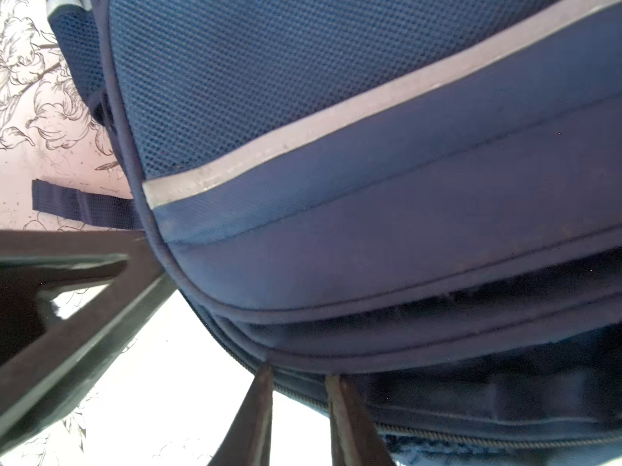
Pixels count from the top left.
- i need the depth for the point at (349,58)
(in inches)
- The depth is 2.9 inches.
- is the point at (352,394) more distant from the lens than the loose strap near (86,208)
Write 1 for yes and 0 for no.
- 0
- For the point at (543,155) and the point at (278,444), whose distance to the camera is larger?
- It's the point at (278,444).
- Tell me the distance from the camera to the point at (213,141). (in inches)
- Looks like 3.1 inches.
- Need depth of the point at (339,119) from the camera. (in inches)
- I'd estimate 2.9 inches.
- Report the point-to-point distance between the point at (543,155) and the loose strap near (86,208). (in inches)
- That's roughly 11.0 inches.
